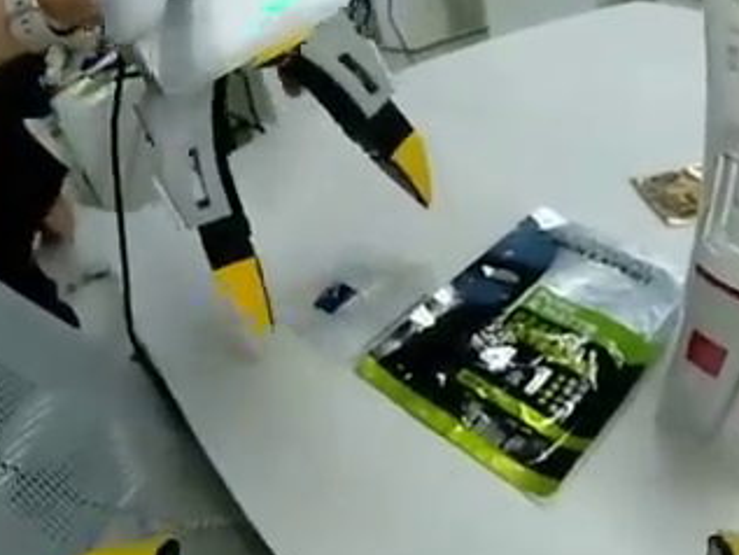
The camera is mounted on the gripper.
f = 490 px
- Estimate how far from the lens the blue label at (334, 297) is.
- 29.2 centimetres
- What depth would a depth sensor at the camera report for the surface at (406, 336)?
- 24.8 centimetres
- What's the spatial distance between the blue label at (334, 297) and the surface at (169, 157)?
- 13.4 centimetres
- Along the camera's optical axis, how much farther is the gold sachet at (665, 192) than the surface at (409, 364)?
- 6.1 centimetres
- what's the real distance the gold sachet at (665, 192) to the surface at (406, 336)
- 21.1 centimetres
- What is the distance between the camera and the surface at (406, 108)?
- 51.9 centimetres
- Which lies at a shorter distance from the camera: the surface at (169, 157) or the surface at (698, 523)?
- the surface at (698, 523)
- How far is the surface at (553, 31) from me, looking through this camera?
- 72.3 centimetres
